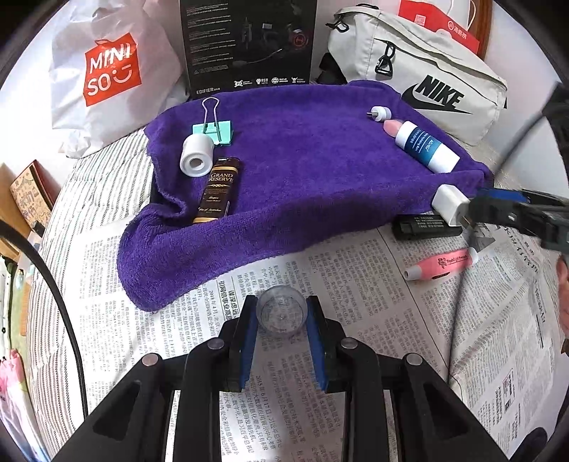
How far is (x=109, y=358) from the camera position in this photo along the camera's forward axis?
0.099m

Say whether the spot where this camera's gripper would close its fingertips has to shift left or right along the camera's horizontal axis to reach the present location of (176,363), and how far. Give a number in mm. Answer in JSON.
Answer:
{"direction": "left", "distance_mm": 41}

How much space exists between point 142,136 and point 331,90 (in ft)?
0.908

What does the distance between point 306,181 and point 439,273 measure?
0.130 meters

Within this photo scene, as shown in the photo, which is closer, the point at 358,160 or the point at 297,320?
the point at 297,320

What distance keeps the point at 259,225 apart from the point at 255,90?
8.38 inches

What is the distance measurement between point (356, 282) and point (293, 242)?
0.049m

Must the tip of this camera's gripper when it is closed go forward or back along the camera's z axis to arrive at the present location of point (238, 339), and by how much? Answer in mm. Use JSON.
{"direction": "back", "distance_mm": 49}

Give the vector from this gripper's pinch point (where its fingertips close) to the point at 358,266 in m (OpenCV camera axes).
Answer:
(0.053, -0.021, 0.011)

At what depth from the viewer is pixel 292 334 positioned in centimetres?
11.5

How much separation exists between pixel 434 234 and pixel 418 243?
0.018 m

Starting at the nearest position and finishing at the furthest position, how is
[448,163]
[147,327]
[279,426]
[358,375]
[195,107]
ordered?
[358,375]
[279,426]
[147,327]
[448,163]
[195,107]

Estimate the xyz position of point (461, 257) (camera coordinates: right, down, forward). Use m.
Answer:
(0.146, 0.008, 0.132)

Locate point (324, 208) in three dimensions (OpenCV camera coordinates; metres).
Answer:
(0.025, -0.022, 0.123)

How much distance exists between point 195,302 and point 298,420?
0.306ft

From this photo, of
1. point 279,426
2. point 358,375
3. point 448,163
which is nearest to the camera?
point 358,375

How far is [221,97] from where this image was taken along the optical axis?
0.213 m

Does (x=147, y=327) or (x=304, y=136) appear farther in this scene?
(x=304, y=136)

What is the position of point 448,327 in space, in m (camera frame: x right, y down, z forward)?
(0.119, 0.058, 0.114)

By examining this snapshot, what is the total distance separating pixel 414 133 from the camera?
184 millimetres

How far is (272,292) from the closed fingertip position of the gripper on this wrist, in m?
0.015

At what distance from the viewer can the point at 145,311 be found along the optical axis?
11.9cm

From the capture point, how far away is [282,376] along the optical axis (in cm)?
10.4

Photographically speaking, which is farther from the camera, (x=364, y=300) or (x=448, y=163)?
(x=448, y=163)

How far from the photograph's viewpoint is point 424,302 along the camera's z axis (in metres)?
0.126

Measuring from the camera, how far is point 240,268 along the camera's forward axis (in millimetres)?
140

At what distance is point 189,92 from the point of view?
0.915 feet
